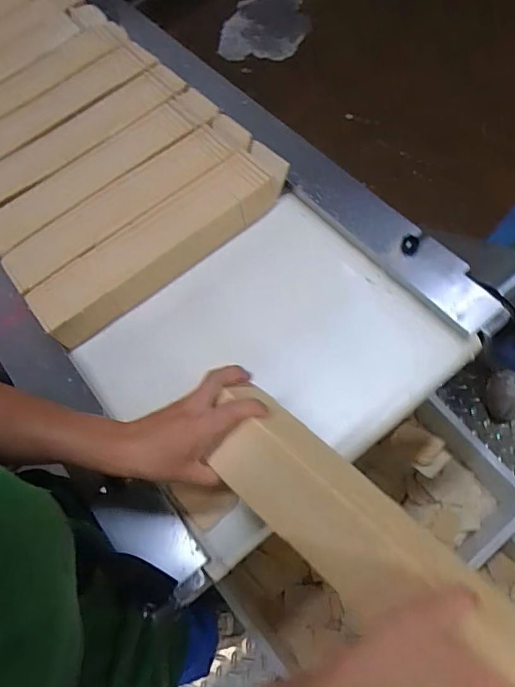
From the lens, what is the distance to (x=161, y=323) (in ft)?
2.412

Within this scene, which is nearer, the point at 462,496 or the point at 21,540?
the point at 21,540

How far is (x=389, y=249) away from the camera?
2.145 feet

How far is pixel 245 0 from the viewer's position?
6.277 feet

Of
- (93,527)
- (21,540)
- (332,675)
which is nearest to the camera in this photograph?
(21,540)

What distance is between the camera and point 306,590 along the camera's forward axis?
3.699ft

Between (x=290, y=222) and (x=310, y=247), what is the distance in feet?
0.154

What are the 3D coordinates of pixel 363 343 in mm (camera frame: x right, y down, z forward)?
(140, 0, 643)

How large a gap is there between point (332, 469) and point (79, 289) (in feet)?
1.304

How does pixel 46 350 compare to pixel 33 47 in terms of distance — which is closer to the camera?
pixel 46 350

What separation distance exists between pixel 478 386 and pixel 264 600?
32.37 inches

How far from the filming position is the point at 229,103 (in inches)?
31.79

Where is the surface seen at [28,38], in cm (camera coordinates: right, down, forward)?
(-41.2, -54.9, 87.7)

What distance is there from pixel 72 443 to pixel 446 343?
0.440 metres

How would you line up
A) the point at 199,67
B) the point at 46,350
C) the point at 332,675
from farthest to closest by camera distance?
the point at 199,67 → the point at 46,350 → the point at 332,675

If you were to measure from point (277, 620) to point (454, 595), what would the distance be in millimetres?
820

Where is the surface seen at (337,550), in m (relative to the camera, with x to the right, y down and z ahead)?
(0.070, 0.182, 0.428)

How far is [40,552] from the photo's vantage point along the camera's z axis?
30.7 cm

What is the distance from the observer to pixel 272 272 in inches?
27.35

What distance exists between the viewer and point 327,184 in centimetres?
71.9

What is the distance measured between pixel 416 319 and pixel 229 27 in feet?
5.834

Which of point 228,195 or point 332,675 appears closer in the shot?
point 332,675

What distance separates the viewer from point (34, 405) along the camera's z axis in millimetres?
469
